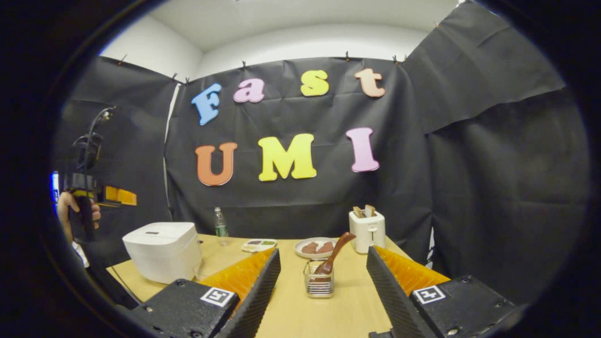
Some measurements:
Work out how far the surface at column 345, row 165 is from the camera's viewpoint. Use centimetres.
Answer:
109.2 cm
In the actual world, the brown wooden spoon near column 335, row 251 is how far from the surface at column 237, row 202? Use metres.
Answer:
0.866 m
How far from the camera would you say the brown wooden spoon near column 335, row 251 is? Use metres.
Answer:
0.437 m
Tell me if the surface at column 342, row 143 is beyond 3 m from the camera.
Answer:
no
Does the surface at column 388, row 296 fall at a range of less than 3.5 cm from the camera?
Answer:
no
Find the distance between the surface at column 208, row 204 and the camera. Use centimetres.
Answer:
115.1 cm
